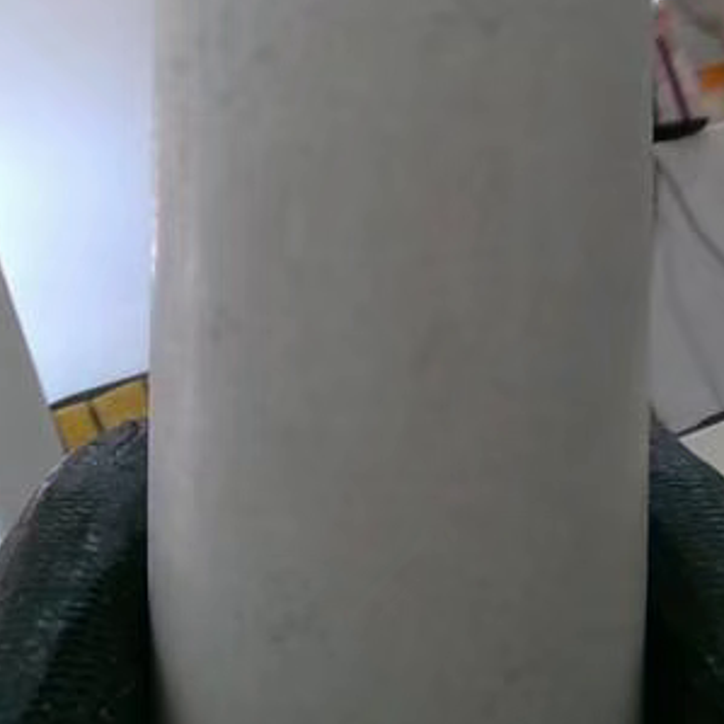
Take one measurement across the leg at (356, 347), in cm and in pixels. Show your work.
Real size ≈ 3.1 cm
Opposite edges: (152, 345), (646, 351)
Size in pixels = sqrt((646 - 152)^2 + (351 - 345)^2) = 494 px
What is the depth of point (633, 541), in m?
0.062
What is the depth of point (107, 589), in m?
0.064
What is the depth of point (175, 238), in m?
0.061
